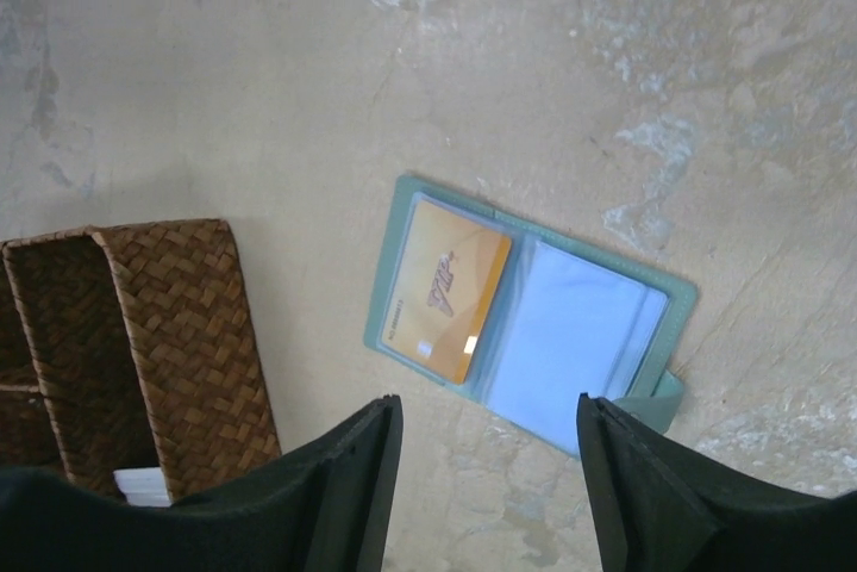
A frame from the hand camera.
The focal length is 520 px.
- the card holder located at (x=527, y=318) lateral side: Right
- the orange-yellow credit card lateral position vs fingertips: Left by 1.7 cm
